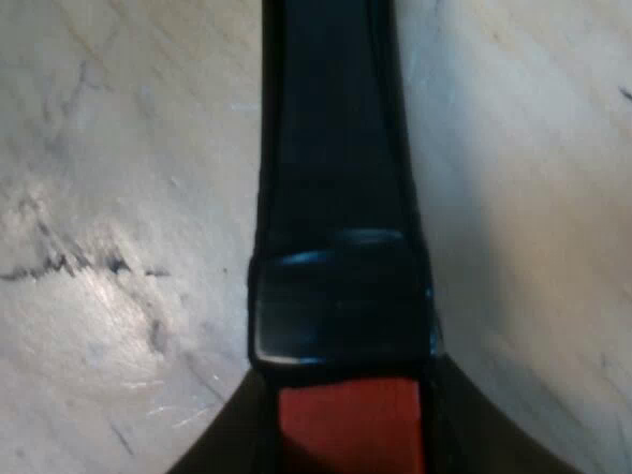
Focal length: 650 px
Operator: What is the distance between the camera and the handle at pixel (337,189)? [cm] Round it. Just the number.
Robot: 9
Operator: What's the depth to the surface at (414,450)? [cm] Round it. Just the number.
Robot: 8
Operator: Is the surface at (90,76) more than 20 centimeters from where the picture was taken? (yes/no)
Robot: No
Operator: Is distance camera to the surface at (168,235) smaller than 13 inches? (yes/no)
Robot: Yes
